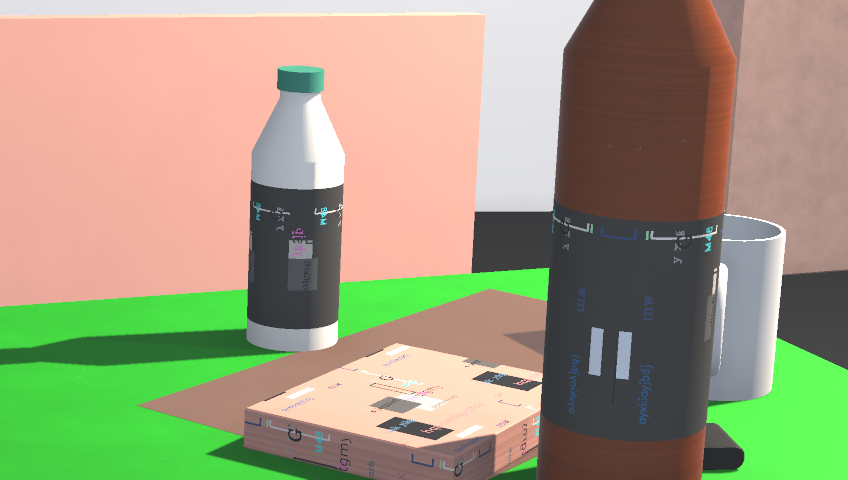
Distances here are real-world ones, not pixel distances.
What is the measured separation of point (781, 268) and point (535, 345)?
182 millimetres

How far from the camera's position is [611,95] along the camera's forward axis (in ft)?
3.174

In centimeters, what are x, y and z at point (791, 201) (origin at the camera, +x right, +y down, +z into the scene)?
(82.7, -8.7, 442.6)

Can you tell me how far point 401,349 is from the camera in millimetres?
1203

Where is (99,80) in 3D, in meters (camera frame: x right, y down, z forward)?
(-0.266, -0.131, 1.610)

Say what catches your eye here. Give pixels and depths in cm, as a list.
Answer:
- bottle [295, 220]: 124.9 cm

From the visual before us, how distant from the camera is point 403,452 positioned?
1030 millimetres

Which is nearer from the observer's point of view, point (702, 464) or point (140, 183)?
point (702, 464)

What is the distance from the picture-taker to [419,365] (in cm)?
117.1

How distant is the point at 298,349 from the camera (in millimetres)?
1269

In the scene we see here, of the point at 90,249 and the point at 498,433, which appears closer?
the point at 498,433

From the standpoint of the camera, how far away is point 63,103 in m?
1.602

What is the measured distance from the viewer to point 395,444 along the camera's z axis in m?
1.032

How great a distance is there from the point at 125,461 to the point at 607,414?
0.261 m

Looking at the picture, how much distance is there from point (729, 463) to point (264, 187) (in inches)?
13.92

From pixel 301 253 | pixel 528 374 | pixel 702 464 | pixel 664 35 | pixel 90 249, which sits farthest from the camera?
pixel 90 249

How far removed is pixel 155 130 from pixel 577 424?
0.724 metres

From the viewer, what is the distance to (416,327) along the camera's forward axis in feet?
4.392
